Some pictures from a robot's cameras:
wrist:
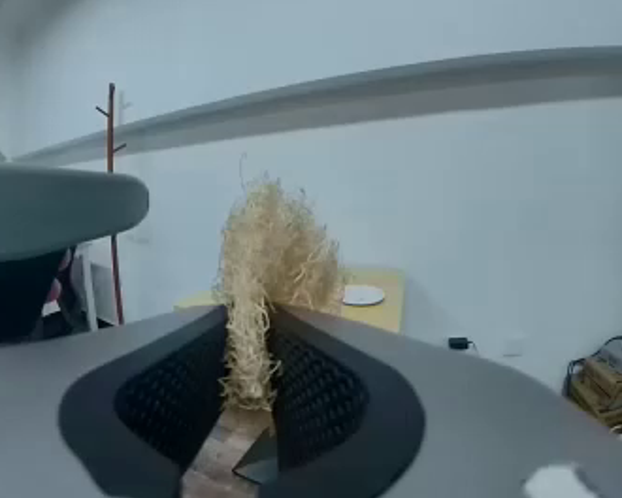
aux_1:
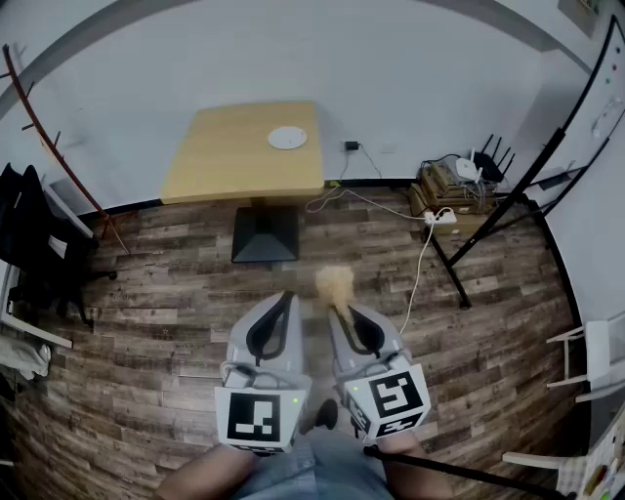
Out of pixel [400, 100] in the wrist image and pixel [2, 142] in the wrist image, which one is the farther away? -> pixel [2, 142] in the wrist image
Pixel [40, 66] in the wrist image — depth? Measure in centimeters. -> 148.6 cm
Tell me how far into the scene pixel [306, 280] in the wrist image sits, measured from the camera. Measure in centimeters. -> 11.1 cm
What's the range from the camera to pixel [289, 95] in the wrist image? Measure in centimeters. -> 108.3 cm
